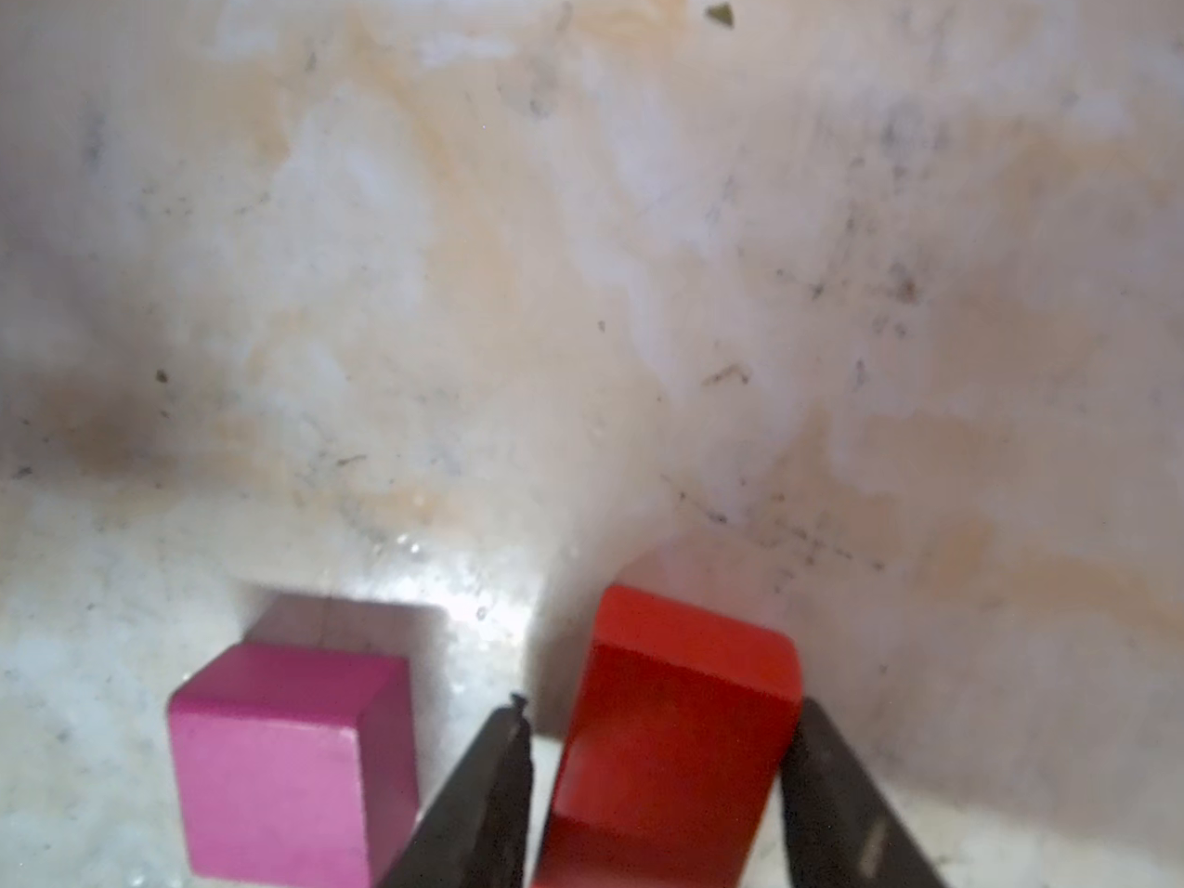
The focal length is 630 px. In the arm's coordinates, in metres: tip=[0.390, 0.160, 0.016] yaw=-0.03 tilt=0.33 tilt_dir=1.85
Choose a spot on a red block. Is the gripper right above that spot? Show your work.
Red block: at (676, 819)
Where the gripper would land: (647, 759)
Offset right in the image ~ 0.005 m
Offset up in the image ~ -0.003 m
Image right, in the arm's axes = (cos(yaw), sin(yaw)) = (cos(-0.03), sin(-0.03)) = (1.000, -0.030)
Image up, in the arm's axes = (-sin(yaw), cos(yaw)) = (0.030, 1.000)
Move = offset right * image right + offset up * image up = 0.005 * (1.000, -0.030) + (-0.003) * (0.030, 1.000) = (0.005, -0.003) m
Goal = tip + move = (0.390, 0.160) + (0.005, -0.003) = (0.395, 0.157) m
Length of the move = sqrt(0.005**2 + (-0.003)**2) = 0.006 m
Lined up (within 0.02 m)? 0.006 < 0.02, so yes
